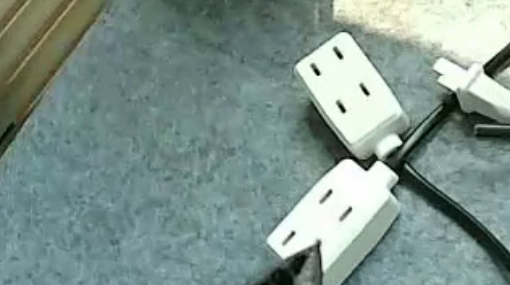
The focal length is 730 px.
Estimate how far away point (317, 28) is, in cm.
35.2
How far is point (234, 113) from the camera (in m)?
0.347
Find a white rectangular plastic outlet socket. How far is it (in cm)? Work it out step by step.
Pixel: (349, 92)
Opposite edges: (318, 49), (389, 149)
Size in pixels = √((389 - 318)² + (149 - 49)²) = 123 px
Physical size ≈ 5.4 cm
Depth = focal length × physical size / size in pixels = 730 × 5.4 / 123 = 32.0 cm
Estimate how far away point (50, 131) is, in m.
0.388
